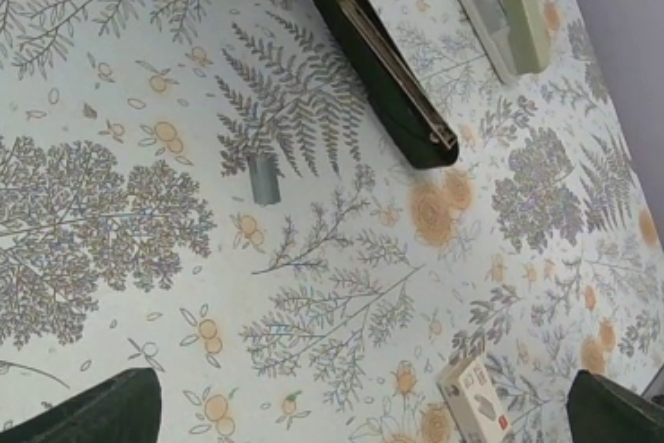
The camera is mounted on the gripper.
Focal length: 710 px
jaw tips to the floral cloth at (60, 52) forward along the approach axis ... 19.4 cm
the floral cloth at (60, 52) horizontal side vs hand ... Left
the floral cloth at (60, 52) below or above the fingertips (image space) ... Above
